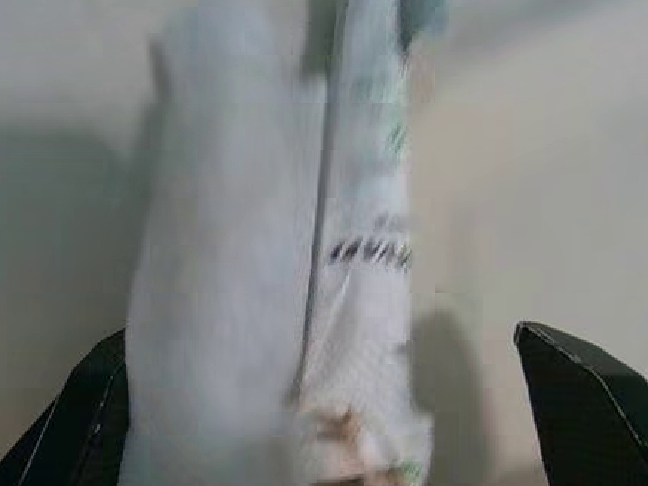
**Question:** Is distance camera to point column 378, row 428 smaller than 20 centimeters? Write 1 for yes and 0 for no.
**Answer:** 1

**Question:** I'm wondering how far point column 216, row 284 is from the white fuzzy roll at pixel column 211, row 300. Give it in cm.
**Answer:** That's roughly 0.2 centimeters.

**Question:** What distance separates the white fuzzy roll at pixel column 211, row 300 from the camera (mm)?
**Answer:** 76 millimeters.

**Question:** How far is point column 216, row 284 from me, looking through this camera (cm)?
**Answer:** Close to 7.7 centimeters.

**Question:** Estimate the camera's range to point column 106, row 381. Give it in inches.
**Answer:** 2.7 inches.

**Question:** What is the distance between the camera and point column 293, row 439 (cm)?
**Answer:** The camera is 7.8 centimeters from point column 293, row 439.

